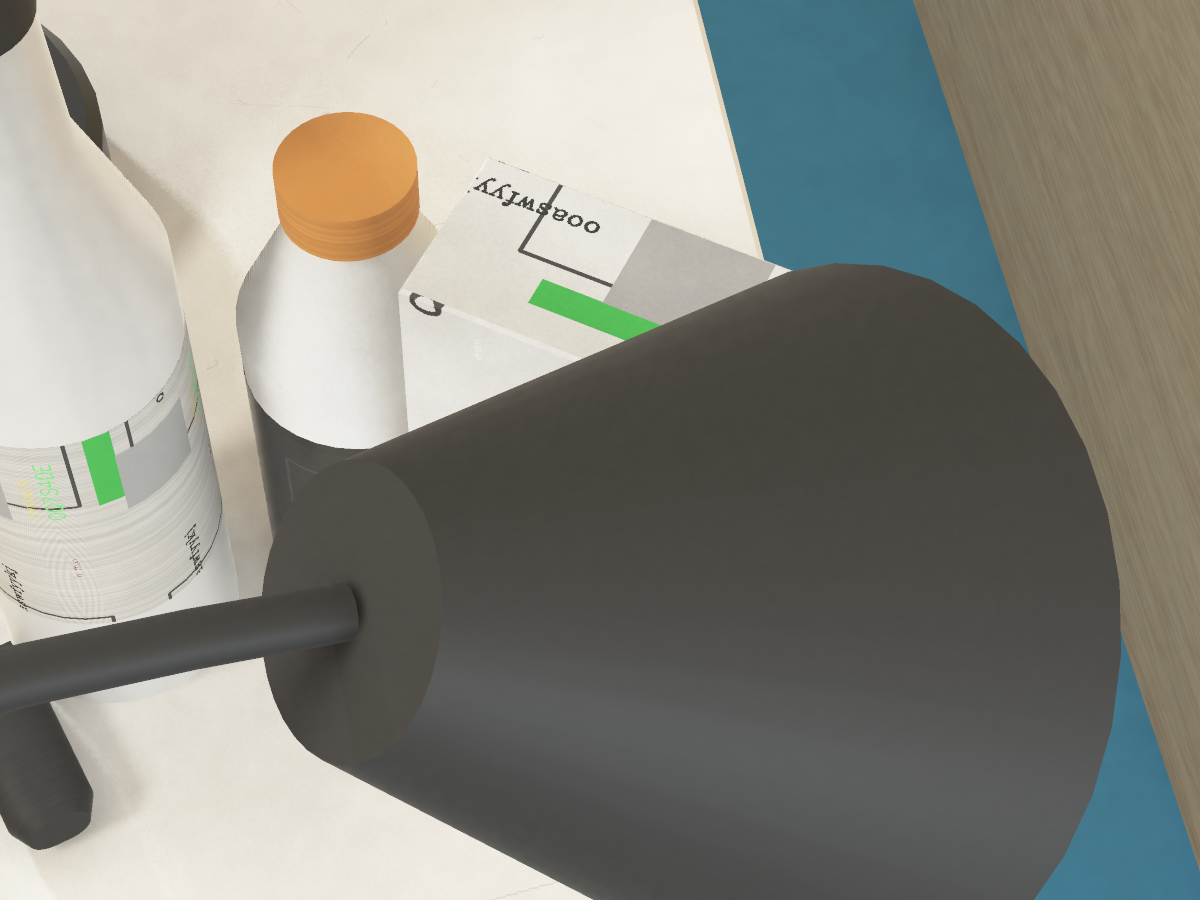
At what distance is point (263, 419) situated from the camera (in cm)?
52.3

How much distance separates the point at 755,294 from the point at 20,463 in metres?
0.205

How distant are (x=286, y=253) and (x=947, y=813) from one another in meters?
0.229

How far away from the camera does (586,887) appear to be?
12.81 inches

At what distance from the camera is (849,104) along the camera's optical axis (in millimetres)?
1641

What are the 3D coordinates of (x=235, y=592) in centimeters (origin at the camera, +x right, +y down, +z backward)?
(-9.4, 3.7, -59.4)

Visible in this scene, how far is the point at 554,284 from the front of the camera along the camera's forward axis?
1.452ft

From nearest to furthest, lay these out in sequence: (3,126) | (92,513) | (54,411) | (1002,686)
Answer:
(1002,686)
(3,126)
(54,411)
(92,513)

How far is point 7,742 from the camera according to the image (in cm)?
55.6

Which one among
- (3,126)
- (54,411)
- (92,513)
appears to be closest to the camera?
(3,126)

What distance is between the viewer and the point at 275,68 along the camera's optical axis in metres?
0.706

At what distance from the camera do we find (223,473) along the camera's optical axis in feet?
2.041

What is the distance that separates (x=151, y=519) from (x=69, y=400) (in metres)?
0.055

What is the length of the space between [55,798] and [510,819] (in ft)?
0.898

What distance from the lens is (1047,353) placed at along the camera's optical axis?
4.862 feet

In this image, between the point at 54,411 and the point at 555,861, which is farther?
the point at 54,411

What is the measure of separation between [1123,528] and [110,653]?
1.157m

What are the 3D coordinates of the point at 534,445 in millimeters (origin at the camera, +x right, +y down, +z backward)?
(-9, -1, -302)

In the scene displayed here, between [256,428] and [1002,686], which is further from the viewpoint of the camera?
[256,428]

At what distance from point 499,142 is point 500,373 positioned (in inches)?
10.08

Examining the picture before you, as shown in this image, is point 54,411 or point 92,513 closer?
point 54,411

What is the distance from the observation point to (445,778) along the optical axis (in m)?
0.296

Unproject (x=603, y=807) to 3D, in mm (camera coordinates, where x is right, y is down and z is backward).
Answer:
(0, 47, -302)
